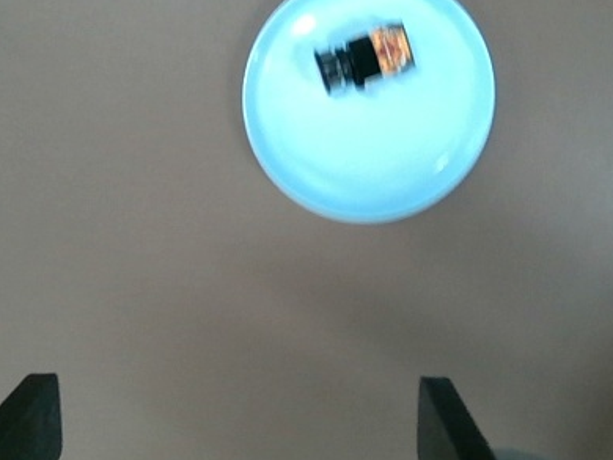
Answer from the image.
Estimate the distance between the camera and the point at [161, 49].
Roughly 45.7 centimetres.
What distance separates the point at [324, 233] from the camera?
Depth: 49.7 centimetres.
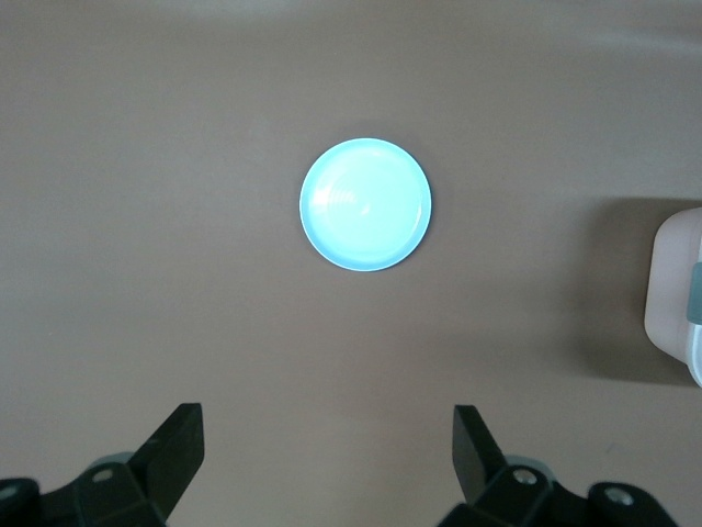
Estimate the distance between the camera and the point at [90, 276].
Roughly 66.9 centimetres.
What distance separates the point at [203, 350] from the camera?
Depth: 66.1 centimetres.
